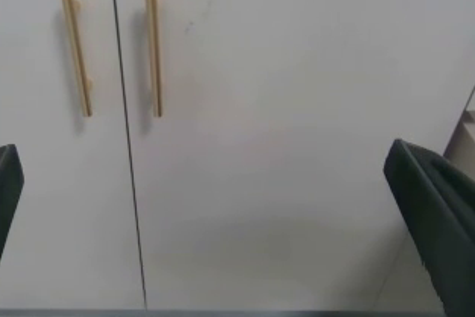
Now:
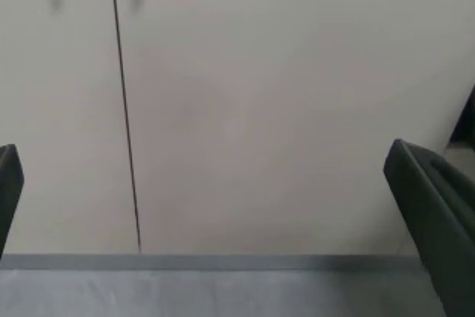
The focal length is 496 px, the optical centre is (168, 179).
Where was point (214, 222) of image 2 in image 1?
[211, 284]
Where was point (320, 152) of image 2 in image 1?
[302, 232]
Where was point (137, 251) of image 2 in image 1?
[142, 305]
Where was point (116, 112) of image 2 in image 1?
[126, 204]
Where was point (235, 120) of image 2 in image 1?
[228, 210]
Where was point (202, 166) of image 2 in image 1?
[200, 243]
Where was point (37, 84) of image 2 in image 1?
[60, 184]
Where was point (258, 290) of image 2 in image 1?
out of view
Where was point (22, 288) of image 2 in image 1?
out of view
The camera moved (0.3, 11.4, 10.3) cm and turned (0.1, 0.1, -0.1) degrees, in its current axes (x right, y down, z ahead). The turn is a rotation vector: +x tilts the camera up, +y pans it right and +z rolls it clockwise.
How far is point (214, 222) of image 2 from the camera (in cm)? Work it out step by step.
In image 1: (211, 284)
Lens distortion: small
With the camera's turn undone = (211, 284) rotated by (-0.1, -0.1, 0.1) degrees = (210, 285)
Shift in y = 285 - 222 = 63 px
Pixels from centre = 285 - 179 = 106 px
Depth = (focal length * move down - pixels from centre * move ahead) / shift = (496 * 11.4 - 106 * 10.3) / 63 = (5654.4 - 1091.8) / 63 = 4562.6 / 63 = 72.4 cm
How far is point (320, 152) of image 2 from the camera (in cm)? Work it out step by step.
In image 1: (302, 232)
Lens distortion: small
With the camera's turn undone = (302, 232) rotated by (-0.1, -0.1, 0.1) degrees = (301, 233)
Shift in y = 233 - 152 = 81 px
Pixels from centre = 233 - 179 = 54 px
Depth = (focal length * move down - pixels from centre * move ahead) / shift = (496 * 11.4 - 54 * 10.3) / 81 = (5654.4 - 556.2) / 81 = 5098.2 / 81 = 62.9 cm
